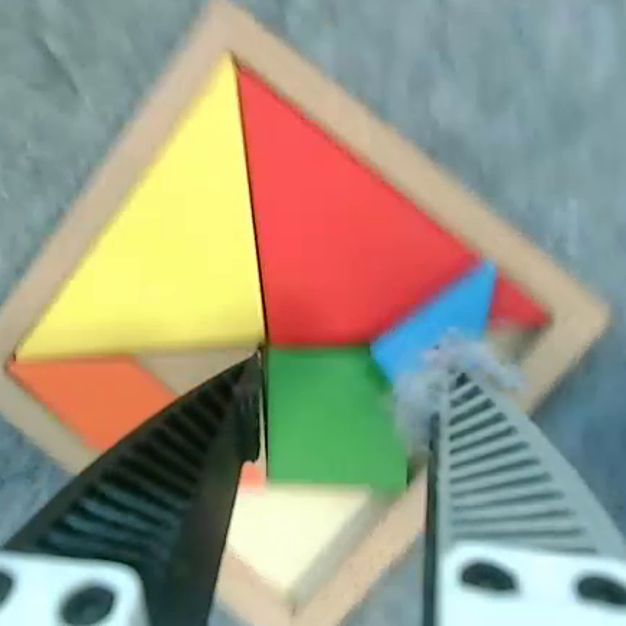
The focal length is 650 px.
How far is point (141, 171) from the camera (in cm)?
16.7
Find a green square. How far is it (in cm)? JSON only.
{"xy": [328, 418], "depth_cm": 16.7}
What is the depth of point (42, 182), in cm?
18.0
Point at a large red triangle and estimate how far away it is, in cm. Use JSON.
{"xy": [350, 243], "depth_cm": 16.2}
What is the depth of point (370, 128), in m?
0.159
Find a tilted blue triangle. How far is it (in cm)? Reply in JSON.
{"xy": [436, 321], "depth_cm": 15.4}
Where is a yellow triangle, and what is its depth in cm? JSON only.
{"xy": [164, 253], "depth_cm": 16.9}
